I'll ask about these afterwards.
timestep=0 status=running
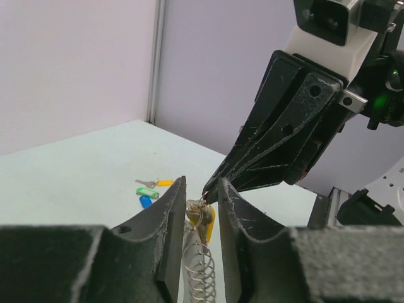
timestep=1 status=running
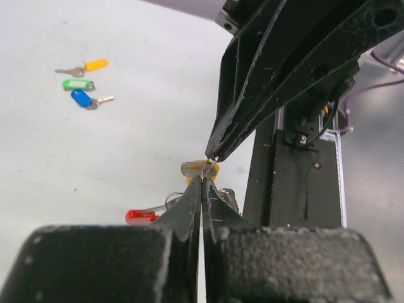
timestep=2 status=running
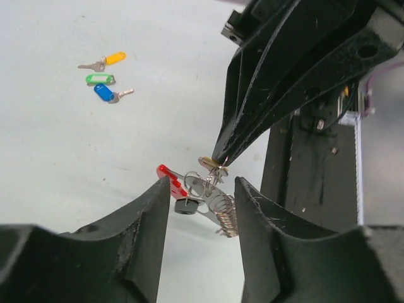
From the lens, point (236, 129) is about 159 mm away.
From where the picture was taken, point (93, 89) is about 472 mm away.
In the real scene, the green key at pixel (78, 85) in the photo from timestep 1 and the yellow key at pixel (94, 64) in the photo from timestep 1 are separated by 63 mm, point to point.
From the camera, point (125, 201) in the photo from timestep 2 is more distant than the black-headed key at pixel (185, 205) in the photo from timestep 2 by 178 mm.
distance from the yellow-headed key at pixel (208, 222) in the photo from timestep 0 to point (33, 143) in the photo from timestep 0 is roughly 669 mm
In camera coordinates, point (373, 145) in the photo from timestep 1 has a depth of 492 mm.
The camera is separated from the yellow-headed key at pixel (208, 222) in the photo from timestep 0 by 190 mm.
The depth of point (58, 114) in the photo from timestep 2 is 444 mm.
